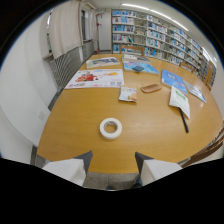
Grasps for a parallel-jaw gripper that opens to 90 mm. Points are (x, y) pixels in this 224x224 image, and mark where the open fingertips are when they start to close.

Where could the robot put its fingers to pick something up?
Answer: [[118, 92], [138, 94]]

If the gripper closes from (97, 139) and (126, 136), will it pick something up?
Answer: No

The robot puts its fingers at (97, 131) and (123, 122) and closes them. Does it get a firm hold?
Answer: Yes

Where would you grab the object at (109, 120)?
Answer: [[96, 129], [125, 128]]

